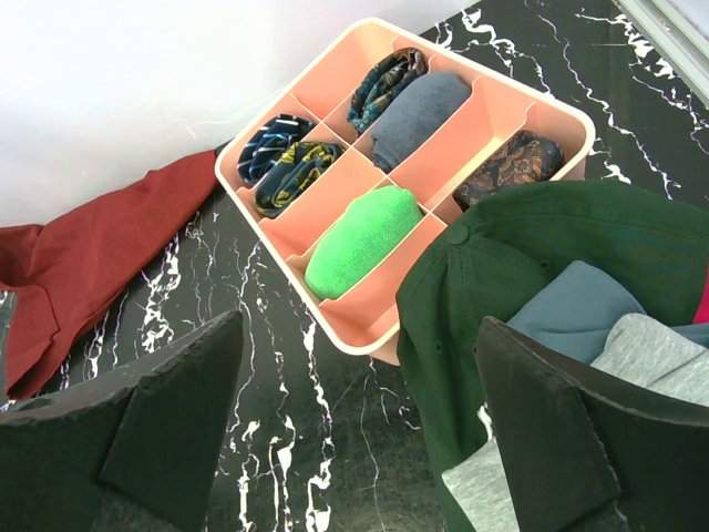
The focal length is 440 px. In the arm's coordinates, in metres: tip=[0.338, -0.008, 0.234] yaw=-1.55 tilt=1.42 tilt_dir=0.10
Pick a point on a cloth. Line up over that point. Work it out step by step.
Cloth: at (432, 99)
Spot straight below the gripper: (463, 411)
Gap right in the picture ≈ 0.011 m (measured in the arm's xy plane; from this camera angle, the point appears left of the landing spot)
Gap up in the picture ≈ 0.256 m
Picture right, in the arm's axes = (cos(yaw), sin(yaw)) = (cos(-1.55), sin(-1.55)) = (0.021, -1.000)
Picture up, in the arm's axes = (-sin(yaw), cos(yaw)) = (1.000, 0.021)
Move = gap right * picture right + gap up * picture up = 0.011 * (0.021, -1.000) + 0.256 * (1.000, 0.021) = (0.256, -0.006) m
Goal = tip + move = (0.338, -0.008) + (0.256, -0.006) = (0.594, -0.014) m
Distance to move = sqrt(0.256^2 + (-0.006)^2) = 0.256 m
Lined up before the move (within 0.02 m)? 0.256 >= 0.02, so no
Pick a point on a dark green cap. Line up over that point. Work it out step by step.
Dark green cap: at (521, 237)
Spot straight below the gripper: (463, 411)
Gap right in the picture ≈ 0.056 m
Gap up in the picture ≈ 0.091 m
Picture right, in the arm's axes = (cos(yaw), sin(yaw)) = (cos(-1.55), sin(-1.55)) = (0.021, -1.000)
Picture up, in the arm's axes = (-sin(yaw), cos(yaw)) = (1.000, 0.021)
Move = gap right * picture right + gap up * picture up = 0.056 * (0.021, -1.000) + 0.091 * (1.000, 0.021) = (0.092, -0.054) m
Goal = tip + move = (0.338, -0.008) + (0.092, -0.054) = (0.430, -0.062) m
Distance to move = sqrt(0.092^2 + (-0.054)^2) = 0.107 m
Lined up before the move (within 0.02 m)? 0.107 >= 0.02, so no
